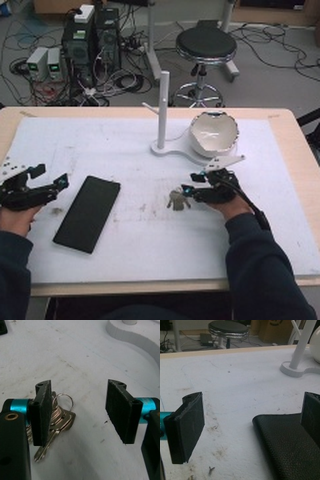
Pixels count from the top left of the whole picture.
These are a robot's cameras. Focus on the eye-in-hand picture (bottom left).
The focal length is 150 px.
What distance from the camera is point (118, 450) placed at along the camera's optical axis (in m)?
0.122

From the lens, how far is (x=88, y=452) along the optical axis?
0.396 feet

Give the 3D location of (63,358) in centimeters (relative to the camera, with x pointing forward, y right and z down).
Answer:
(17.9, -2.1, -5.2)

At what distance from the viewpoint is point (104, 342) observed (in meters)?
0.198

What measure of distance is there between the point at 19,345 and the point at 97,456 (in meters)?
0.170

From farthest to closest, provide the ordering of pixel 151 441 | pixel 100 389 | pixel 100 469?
pixel 100 389 > pixel 100 469 > pixel 151 441

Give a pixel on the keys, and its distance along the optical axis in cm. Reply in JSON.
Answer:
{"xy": [59, 416], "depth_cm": 13.2}

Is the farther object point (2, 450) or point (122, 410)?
point (122, 410)

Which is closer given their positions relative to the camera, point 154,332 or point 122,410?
point 122,410

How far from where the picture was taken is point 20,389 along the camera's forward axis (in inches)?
5.94

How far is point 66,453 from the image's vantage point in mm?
119

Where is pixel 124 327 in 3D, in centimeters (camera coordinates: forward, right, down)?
(19.5, 5.9, -9.6)

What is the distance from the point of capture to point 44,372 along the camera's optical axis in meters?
0.166

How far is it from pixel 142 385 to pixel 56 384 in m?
0.092

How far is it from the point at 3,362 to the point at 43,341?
0.200 feet

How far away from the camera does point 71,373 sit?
16.6 centimetres

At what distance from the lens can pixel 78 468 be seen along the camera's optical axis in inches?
4.47

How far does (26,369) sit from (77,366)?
61 millimetres
